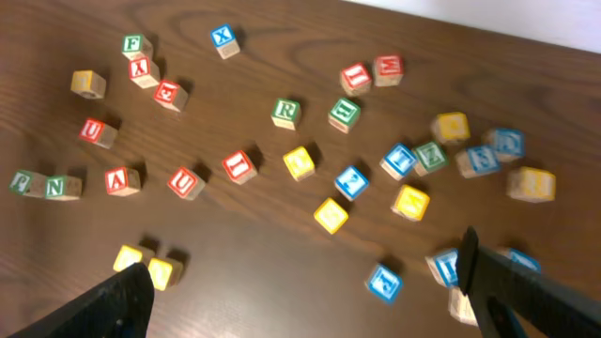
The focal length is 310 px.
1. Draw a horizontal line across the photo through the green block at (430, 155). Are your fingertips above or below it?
below
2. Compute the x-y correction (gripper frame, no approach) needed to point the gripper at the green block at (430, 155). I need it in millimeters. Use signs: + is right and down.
[159, 68]
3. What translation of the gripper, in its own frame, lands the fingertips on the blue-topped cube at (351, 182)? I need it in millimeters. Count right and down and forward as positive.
[64, 100, 259]
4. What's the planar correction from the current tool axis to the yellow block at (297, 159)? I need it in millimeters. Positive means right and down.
[-2, 78]
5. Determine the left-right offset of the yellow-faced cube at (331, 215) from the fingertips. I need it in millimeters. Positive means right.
39
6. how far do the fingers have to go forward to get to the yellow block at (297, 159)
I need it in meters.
0.281
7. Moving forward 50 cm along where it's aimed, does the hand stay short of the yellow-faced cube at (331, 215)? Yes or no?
no
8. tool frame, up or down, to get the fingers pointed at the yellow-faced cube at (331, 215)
down
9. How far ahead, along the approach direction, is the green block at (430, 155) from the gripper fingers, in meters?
0.269
